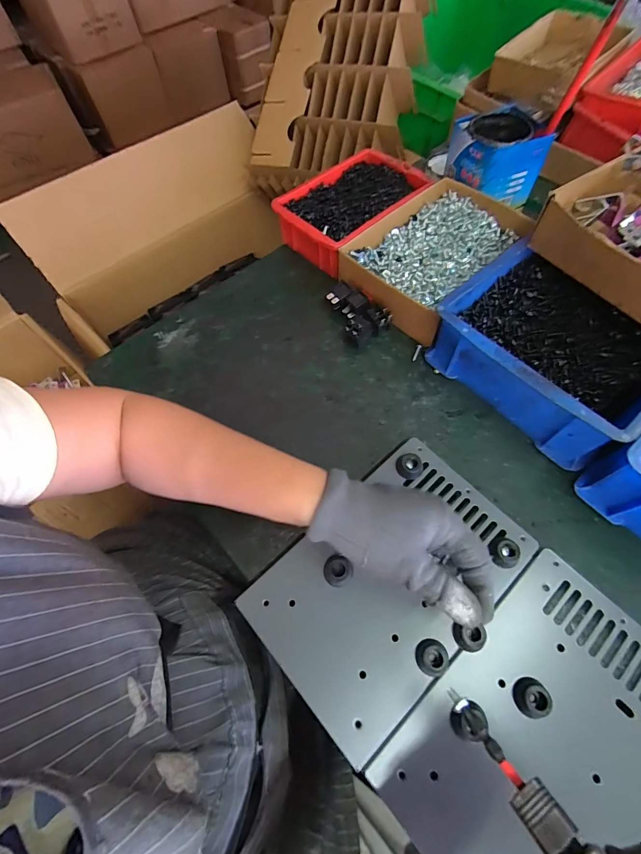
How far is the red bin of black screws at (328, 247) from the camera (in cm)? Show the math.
Edge pixels: (293, 251), (389, 155)
Actual span ≈ 19.4 cm
Apparent span = √((389 - 293)² + (251 - 155)²) = 136 px
Focal length ≈ 370 px
Depth = focal length · actual span / apparent span = 370 · 19.4 / 136 = 52.8 cm
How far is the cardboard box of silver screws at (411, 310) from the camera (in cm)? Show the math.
Edge pixels: (511, 207), (401, 332)
Actual span ≈ 21.5 cm
Apparent span = √((511 - 401)² + (332 - 207)²) = 167 px
Depth = focal length · actual span / apparent span = 370 · 21.5 / 167 = 47.6 cm
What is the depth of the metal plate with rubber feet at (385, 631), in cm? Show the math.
Edge pixels: (487, 499), (299, 694)
Actual span ≈ 23.2 cm
Apparent span = √((487 - 299)² + (694 - 499)²) = 271 px
Depth = focal length · actual span / apparent span = 370 · 23.2 / 271 = 31.7 cm
